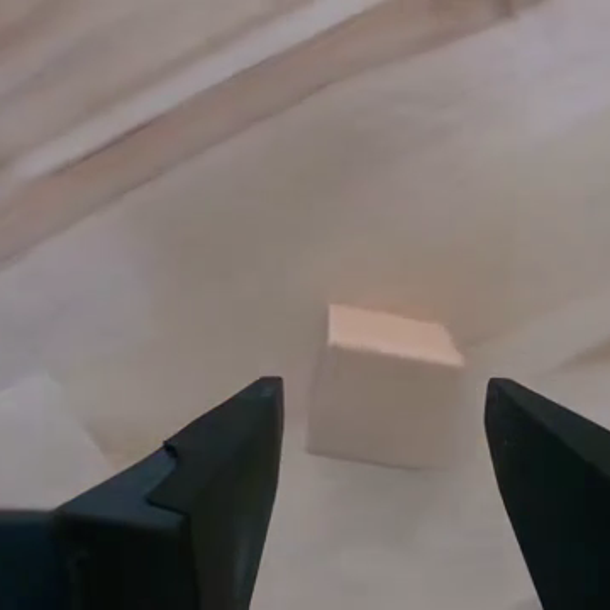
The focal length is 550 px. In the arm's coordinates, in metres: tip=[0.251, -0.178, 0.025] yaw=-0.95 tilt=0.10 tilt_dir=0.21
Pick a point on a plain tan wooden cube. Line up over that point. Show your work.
Plain tan wooden cube: at (392, 363)
Spot straight below the gripper: (384, 369)
Offset right in the image ≈ 0.001 m
Offset up in the image ≈ 0.002 m
Image right, in the arm's axes = (cos(yaw), sin(yaw)) = (cos(-0.95), sin(-0.95)) = (0.582, -0.813)
Image up, in the arm's axes = (-sin(yaw), cos(yaw)) = (0.813, 0.582)
Move = offset right · image right + offset up · image up = 0.001 · (0.582, -0.813) + 0.002 · (0.813, 0.582) = (0.002, 0.000) m
Target = tip + move = (0.251, -0.178) + (0.002, 0.000) = (0.253, -0.178) m
Length of the move = √(0.002² + 0.000²) = 0.002 m
Lined up before moving (within 0.02 m)? 0.002 < 0.02, so yes
